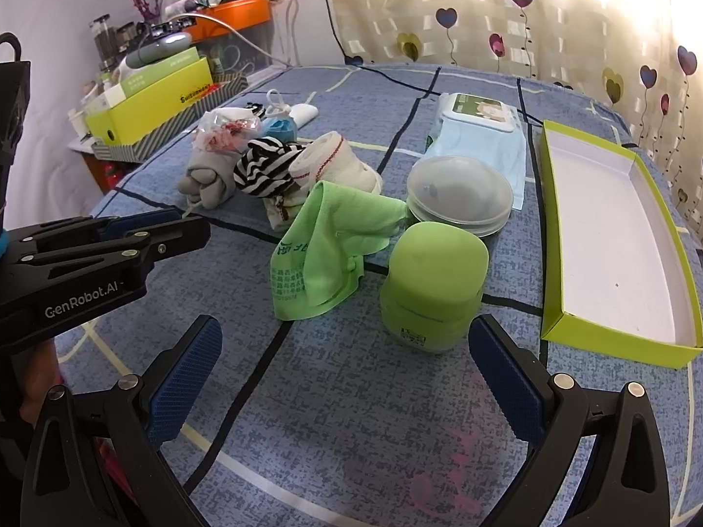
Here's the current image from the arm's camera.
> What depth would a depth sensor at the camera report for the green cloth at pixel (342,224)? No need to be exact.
Approximately 168mm.
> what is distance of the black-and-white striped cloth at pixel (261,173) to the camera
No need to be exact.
Approximately 225mm.
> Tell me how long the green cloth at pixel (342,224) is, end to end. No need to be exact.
Approximately 93mm.
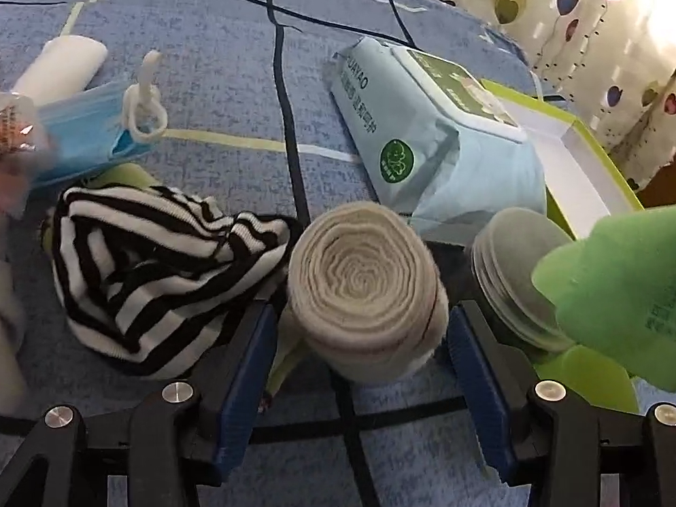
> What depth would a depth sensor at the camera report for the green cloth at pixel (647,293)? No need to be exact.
Approximately 104mm.
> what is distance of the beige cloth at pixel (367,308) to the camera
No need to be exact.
Approximately 110mm.
